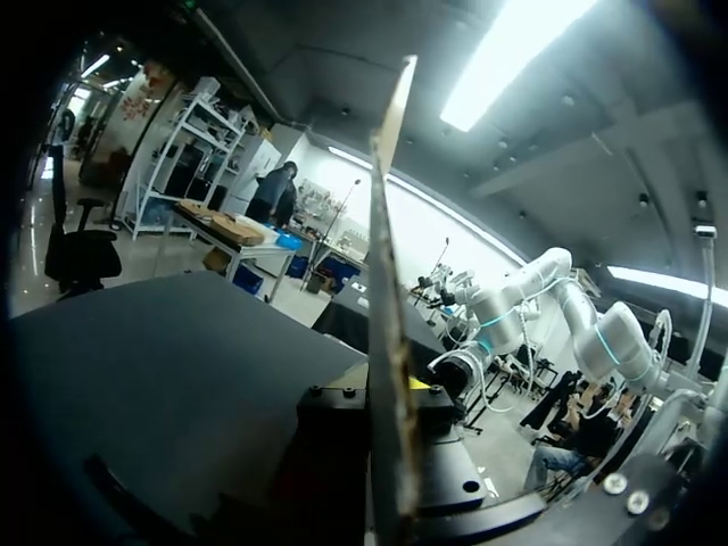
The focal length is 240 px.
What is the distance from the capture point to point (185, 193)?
2.157m

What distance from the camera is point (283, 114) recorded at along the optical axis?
3.451 meters

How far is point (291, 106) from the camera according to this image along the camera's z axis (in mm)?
3198

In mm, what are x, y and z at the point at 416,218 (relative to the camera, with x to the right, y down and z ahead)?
(854, -1260, 4670)

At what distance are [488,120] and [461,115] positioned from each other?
1.061m

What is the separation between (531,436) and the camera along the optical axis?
2.164m

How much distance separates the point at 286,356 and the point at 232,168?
3516 mm

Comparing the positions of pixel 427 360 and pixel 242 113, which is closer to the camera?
pixel 427 360

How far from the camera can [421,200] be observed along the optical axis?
4625 mm

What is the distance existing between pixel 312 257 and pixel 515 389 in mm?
4839

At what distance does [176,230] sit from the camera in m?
2.358

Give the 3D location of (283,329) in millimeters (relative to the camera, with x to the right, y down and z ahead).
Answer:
(-257, 136, 637)

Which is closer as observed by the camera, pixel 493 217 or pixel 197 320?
pixel 197 320

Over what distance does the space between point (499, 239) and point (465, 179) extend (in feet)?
4.539

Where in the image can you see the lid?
[382, 330]

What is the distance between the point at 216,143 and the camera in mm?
2193

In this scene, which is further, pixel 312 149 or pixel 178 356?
pixel 312 149

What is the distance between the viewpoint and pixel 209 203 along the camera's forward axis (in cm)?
284.1
